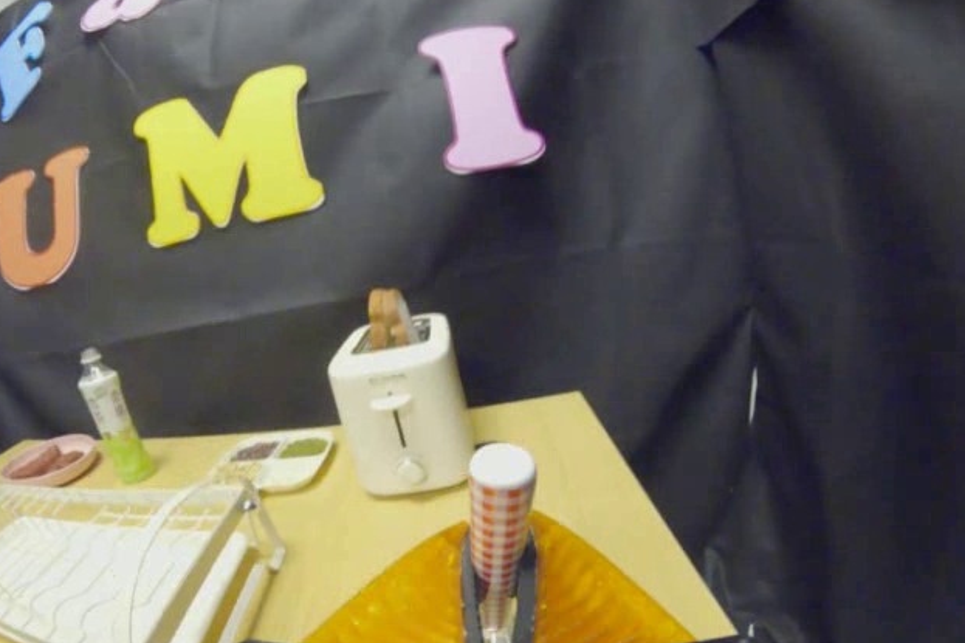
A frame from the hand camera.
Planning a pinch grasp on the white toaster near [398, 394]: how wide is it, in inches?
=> I'd put it at 5 in.
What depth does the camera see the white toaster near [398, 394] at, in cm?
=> It's about 46 cm away.
